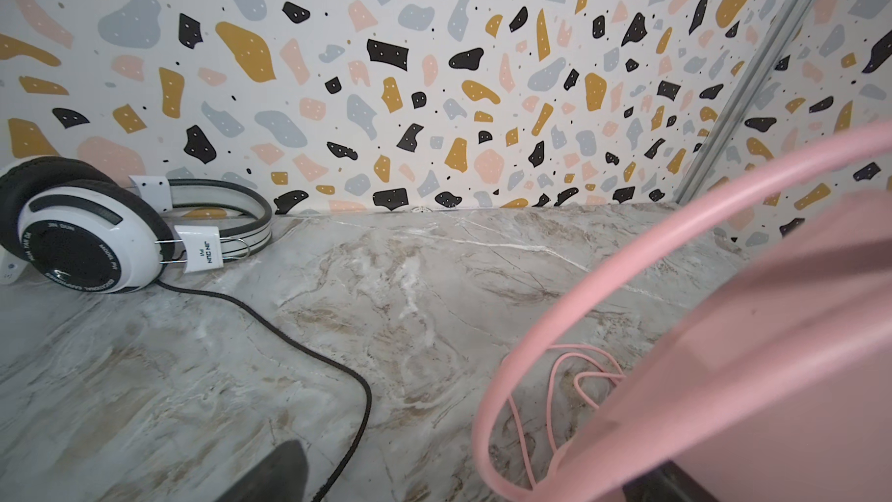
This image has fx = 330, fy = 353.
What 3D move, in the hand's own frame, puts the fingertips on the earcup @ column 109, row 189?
31.6 centimeters to the left, then 1.7 centimeters up, then 23.9 centimeters forward

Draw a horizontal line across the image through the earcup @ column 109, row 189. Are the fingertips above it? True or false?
false

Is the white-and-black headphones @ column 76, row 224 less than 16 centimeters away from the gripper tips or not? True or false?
false

